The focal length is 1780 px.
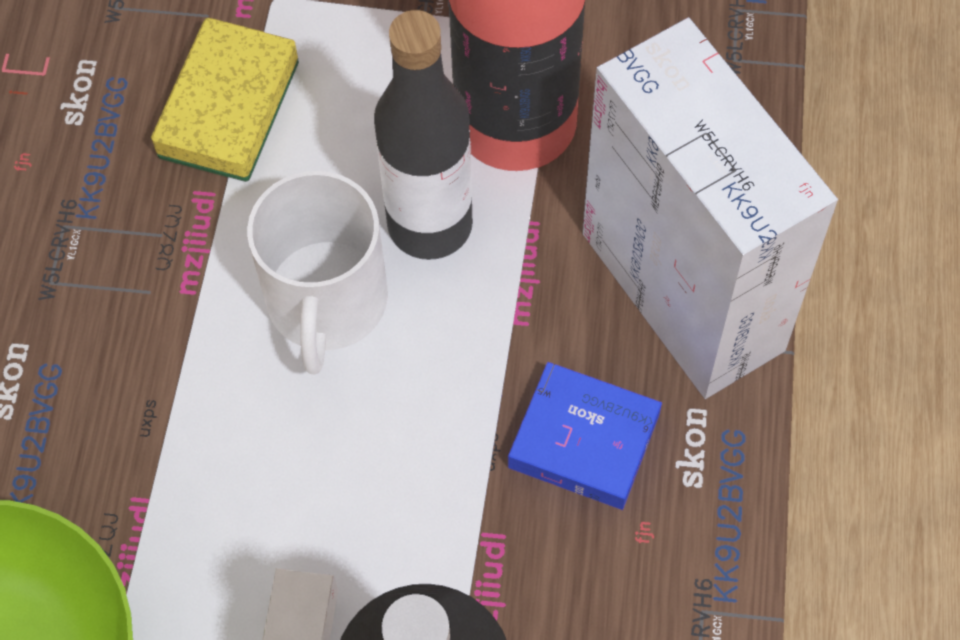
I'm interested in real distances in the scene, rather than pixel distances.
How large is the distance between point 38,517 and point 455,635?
36.9cm

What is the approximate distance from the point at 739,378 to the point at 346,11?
403mm

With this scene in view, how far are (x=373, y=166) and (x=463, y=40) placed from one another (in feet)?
0.506

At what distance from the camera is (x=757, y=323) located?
1.111m

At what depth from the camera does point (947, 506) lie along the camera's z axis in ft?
6.040

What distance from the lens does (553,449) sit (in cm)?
114.4

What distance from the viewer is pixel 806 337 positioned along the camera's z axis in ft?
6.316

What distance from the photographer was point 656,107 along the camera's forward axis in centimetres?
103.3

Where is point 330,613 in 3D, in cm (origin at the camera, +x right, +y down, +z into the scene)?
(-9.3, 18.2, 110.2)

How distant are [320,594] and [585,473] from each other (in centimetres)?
18.5

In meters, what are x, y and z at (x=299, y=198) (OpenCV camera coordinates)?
(-0.119, -0.080, 1.168)

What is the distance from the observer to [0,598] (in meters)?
1.120

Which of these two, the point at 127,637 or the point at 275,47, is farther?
the point at 275,47

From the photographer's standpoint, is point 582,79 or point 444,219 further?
point 582,79

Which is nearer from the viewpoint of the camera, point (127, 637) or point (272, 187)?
point (127, 637)

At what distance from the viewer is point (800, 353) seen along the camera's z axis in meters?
1.917

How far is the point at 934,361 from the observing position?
191.1cm
